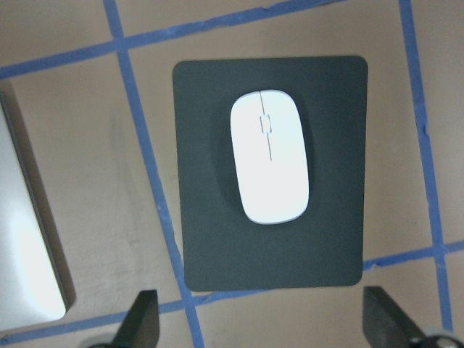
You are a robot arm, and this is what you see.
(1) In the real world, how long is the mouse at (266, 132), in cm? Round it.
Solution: 11 cm
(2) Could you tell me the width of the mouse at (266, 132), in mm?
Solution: 57 mm
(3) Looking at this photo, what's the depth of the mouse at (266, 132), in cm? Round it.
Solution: 27 cm
